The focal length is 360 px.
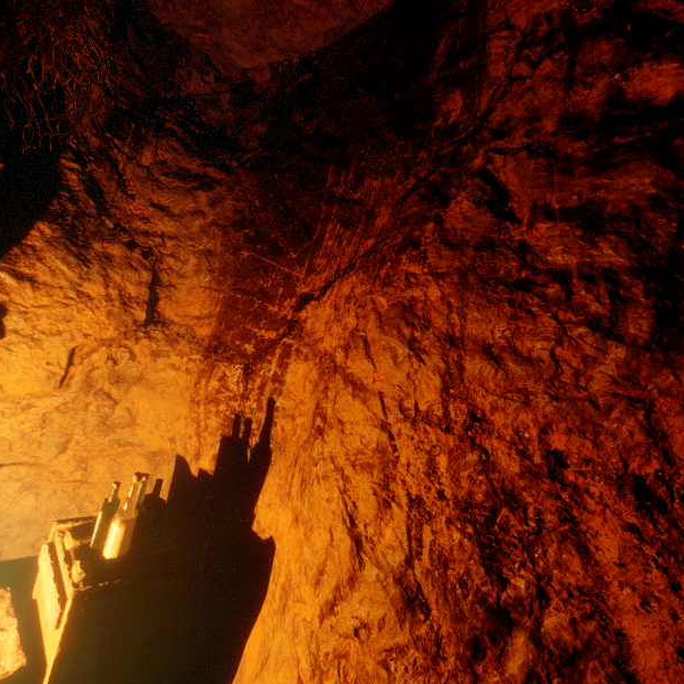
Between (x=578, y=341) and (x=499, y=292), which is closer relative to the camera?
(x=578, y=341)

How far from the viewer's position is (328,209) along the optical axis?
2.45 meters

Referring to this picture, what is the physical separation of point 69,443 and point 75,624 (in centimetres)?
171

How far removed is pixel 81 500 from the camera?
3.07 metres

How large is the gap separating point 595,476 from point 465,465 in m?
0.39

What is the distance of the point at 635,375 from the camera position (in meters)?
1.07

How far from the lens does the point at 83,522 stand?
7.17ft

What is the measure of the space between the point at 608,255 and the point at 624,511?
76 cm

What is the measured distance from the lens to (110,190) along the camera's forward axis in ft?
8.99

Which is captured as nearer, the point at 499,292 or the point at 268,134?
the point at 499,292

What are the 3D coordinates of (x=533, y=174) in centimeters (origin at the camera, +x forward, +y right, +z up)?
(132, 69, 60)

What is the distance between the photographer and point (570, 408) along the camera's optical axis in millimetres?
1172

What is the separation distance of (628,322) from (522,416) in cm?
42

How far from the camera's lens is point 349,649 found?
1.41 meters

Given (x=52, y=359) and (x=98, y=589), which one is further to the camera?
(x=52, y=359)

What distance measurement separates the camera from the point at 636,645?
103 cm

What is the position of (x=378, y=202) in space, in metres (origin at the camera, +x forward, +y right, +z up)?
(2.10, 0.21, 0.80)

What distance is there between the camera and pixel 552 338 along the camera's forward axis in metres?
1.20

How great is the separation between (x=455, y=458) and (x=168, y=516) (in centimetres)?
268

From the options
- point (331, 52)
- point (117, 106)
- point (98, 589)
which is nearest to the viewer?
point (98, 589)

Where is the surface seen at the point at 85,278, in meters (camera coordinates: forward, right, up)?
(2.61, -1.85, 0.45)

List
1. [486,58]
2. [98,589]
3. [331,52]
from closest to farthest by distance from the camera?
[486,58], [98,589], [331,52]

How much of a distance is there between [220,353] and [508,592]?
2276 millimetres
